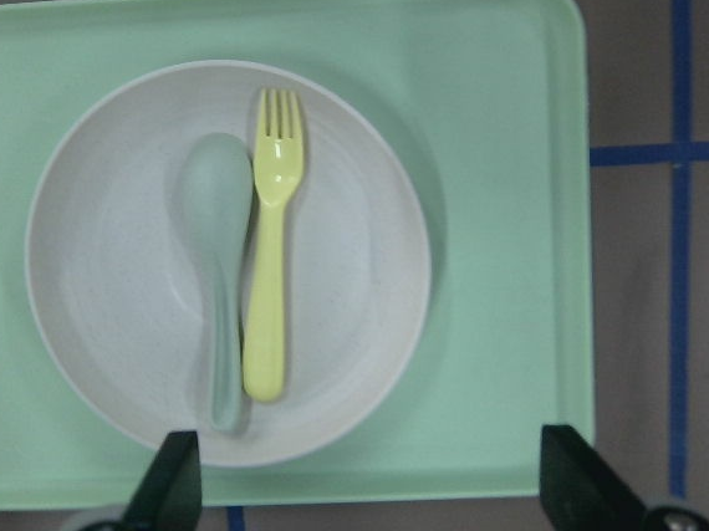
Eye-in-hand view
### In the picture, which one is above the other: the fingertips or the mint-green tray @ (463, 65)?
The mint-green tray @ (463, 65).

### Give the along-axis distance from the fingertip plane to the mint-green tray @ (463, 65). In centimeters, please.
14.8cm.

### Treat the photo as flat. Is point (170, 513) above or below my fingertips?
Below.

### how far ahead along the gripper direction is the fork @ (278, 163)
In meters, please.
0.140m.

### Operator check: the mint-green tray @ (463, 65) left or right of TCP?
Right.

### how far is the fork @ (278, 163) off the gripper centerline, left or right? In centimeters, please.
3.6cm left.

